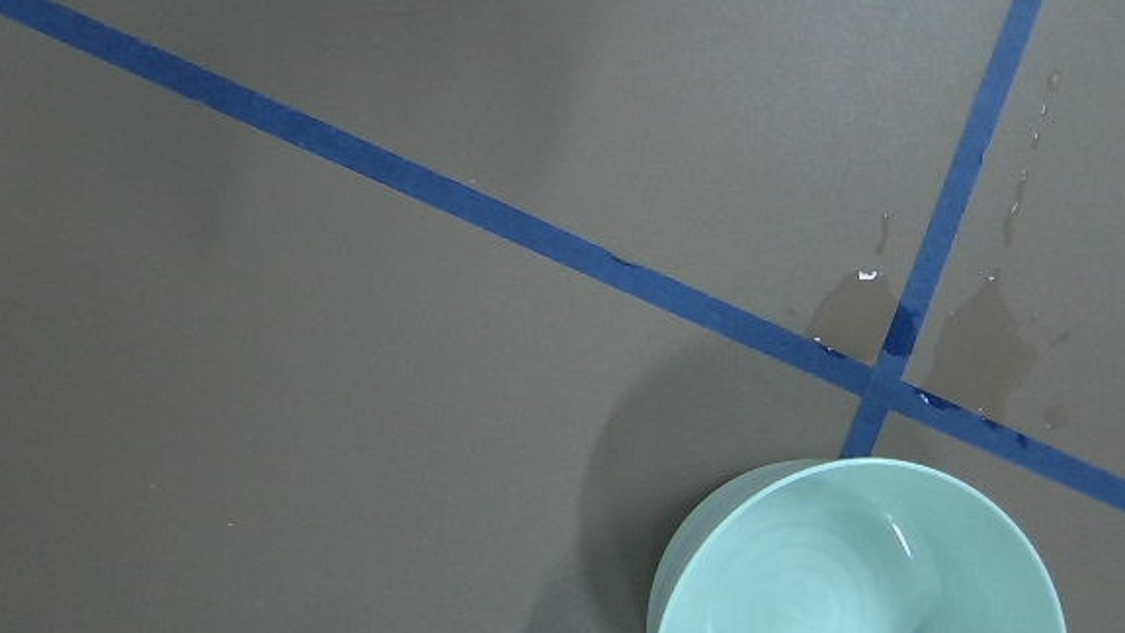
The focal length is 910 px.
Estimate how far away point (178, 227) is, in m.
0.275
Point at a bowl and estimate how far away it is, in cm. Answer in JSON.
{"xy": [872, 571], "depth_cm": 28.7}
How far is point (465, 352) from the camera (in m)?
0.282
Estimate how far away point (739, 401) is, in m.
0.290
